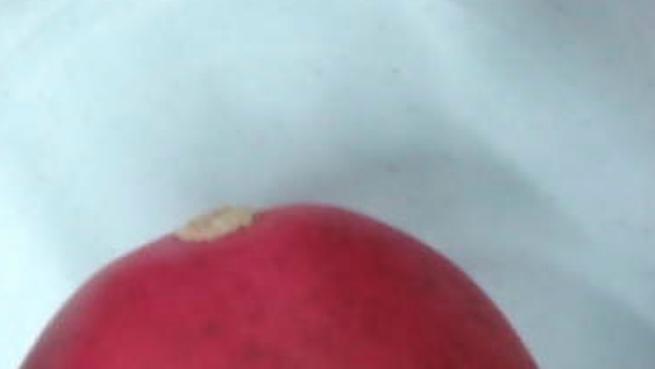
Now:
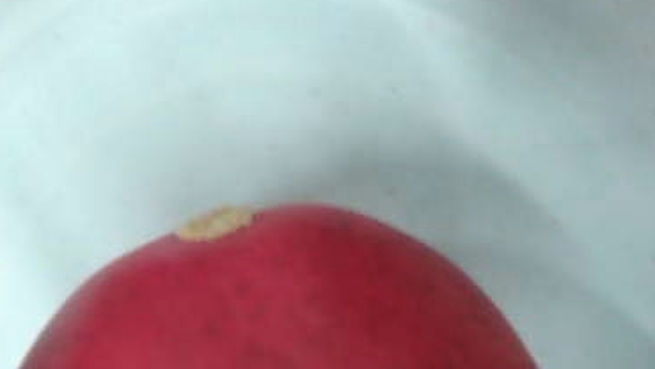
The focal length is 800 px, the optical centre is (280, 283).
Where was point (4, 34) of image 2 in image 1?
[22, 19]
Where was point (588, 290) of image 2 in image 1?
[583, 265]
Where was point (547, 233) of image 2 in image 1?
[543, 210]
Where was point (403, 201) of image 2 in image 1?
[405, 179]
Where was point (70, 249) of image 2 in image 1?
[83, 226]
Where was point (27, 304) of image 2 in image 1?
[42, 279]
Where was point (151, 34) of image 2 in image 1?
[163, 19]
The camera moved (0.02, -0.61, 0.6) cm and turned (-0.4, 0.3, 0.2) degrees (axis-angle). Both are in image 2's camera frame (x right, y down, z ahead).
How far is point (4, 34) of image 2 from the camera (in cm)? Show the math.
In image 1: (22, 19)
Lens distortion: small
Corrected for the turn = (22, 19) rotated by (0.4, -0.3, -0.2) degrees = (16, 13)
Shift in y = 13 - 34 = -21 px
Pixels from centre = 13 - 283 = -270 px
Depth = (focal length * move down - pixels from centre * move ahead) / shift = (800 * (-0.61) - (-270) * 0.6) / (-21) = (-488 - (-162)) / (-21) = -326 / (-21) = 15.5 cm
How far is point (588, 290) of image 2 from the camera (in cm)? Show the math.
In image 1: (583, 265)
Lens distortion: small
Corrected for the turn = (583, 265) rotated by (0.4, -0.3, -0.2) degrees = (578, 258)
Shift in y = 258 - 290 = -32 px
Pixels from centre = 258 - 283 = -25 px
Depth = (focal length * move down - pixels from centre * move ahead) / shift = (800 * (-0.61) - (-25) * 0.6) / (-32) = (-488 - (-15)) / (-32) = -473 / (-32) = 14.8 cm
